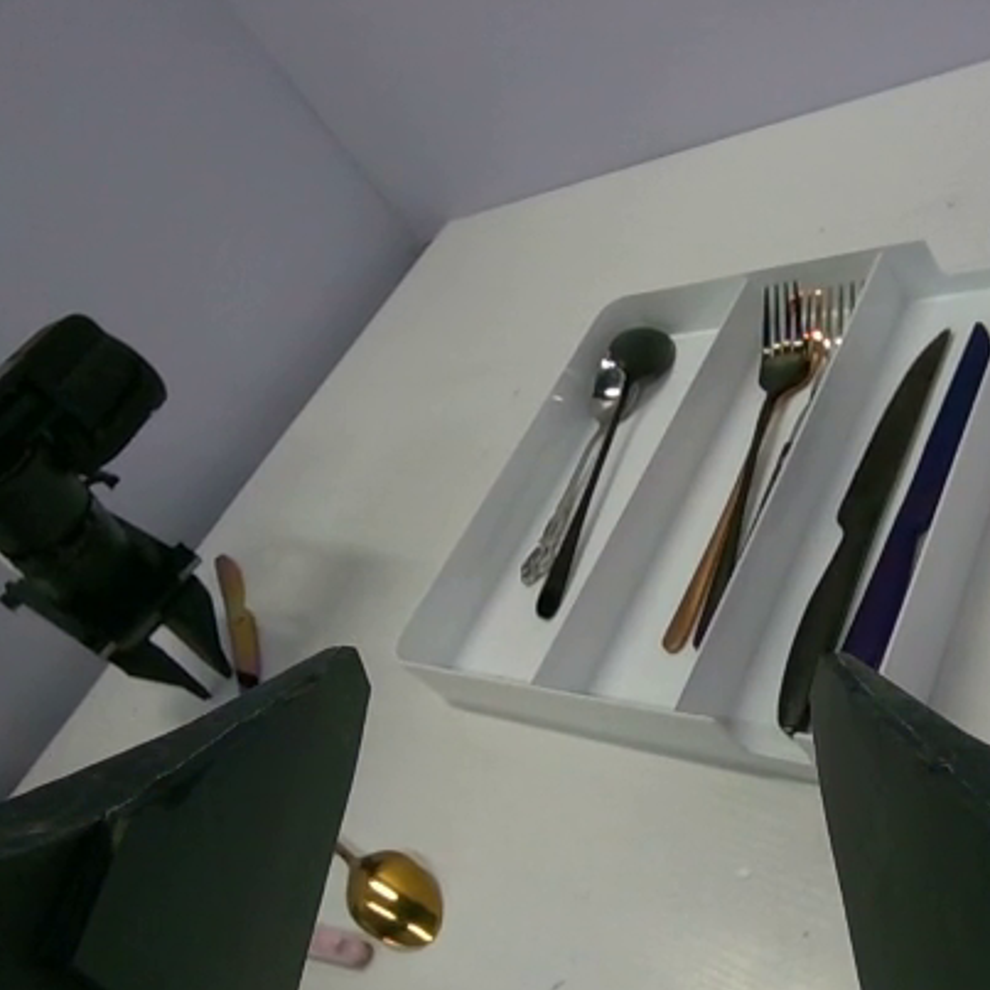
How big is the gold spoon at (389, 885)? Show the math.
Real size ~ 3.9 cm
Opposite edges: (381, 943), (394, 850)
Apparent size = sqrt((394 - 381)**2 + (943 - 850)**2) = 94 px
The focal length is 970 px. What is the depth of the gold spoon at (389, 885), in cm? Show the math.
Distance from the camera = focal length * real size / apparent size = 970 * 3.9 / 94 = 40.2 cm
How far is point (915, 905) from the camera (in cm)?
9.8
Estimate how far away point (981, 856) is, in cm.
8.0
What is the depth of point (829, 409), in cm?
43.7
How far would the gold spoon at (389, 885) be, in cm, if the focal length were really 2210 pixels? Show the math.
Distance from the camera = focal length * real size / apparent size = 2210 * 3.9 / 94 = 91.7 cm
